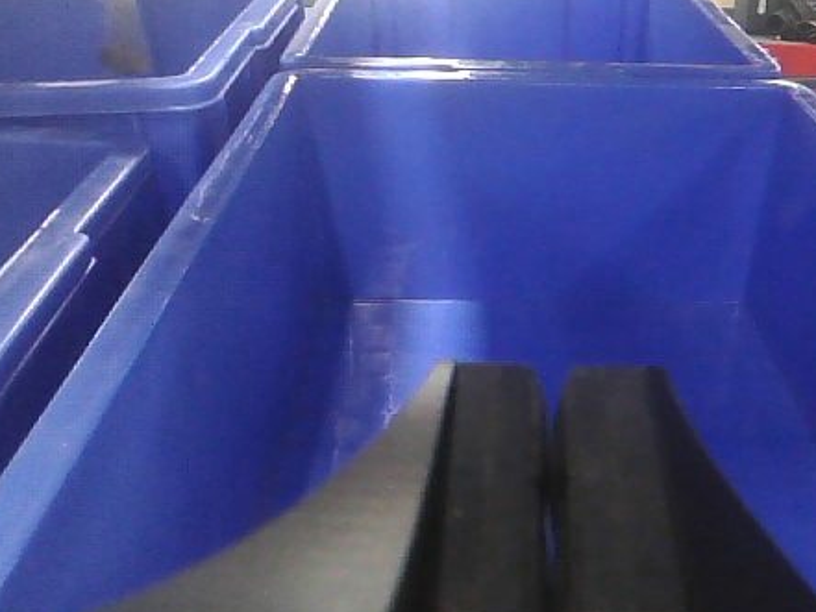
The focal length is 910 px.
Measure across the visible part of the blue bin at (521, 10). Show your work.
True size ~ 34.1 cm
Opposite edges: (318, 6), (723, 15)
Size in the image = sqrt((723 - 318)**2 + (15 - 6)**2) = 405 px
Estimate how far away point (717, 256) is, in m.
0.651
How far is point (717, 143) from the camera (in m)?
0.621
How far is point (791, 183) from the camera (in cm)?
59.0
